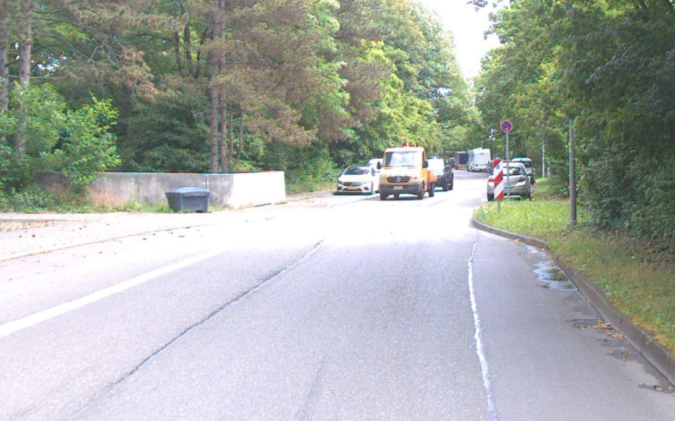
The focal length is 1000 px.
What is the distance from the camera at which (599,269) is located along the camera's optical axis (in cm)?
1242

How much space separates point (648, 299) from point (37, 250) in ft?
37.0

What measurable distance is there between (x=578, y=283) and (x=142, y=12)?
86.9 feet

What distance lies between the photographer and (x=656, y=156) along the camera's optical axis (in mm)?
13656

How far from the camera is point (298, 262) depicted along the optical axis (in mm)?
15612

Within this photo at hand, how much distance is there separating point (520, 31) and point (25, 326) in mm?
27787

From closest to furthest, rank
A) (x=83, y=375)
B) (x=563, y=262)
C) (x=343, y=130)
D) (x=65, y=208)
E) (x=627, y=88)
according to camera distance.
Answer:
(x=83, y=375) → (x=627, y=88) → (x=563, y=262) → (x=65, y=208) → (x=343, y=130)

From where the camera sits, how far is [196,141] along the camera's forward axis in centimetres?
4170

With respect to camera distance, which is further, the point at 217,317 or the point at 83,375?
the point at 217,317

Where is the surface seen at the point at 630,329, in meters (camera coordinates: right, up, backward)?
(2.66, -1.03, -8.93)

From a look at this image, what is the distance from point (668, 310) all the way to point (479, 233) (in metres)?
13.6

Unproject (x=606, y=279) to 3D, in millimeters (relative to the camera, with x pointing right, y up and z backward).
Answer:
(3110, -770, -11368)

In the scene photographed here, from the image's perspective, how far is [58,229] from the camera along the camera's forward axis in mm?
22657

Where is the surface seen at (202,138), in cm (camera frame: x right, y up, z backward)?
(-550, 281, -4133)

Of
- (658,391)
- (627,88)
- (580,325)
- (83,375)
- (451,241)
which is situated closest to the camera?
(658,391)

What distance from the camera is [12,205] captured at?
2709 cm

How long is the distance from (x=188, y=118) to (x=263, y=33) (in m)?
7.95

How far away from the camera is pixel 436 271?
14230 mm

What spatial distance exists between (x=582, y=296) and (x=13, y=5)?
48.7 ft

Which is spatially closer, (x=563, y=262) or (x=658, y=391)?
(x=658, y=391)

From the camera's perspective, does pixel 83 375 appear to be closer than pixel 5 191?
Yes

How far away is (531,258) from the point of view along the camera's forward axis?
15951 millimetres

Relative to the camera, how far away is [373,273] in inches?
558
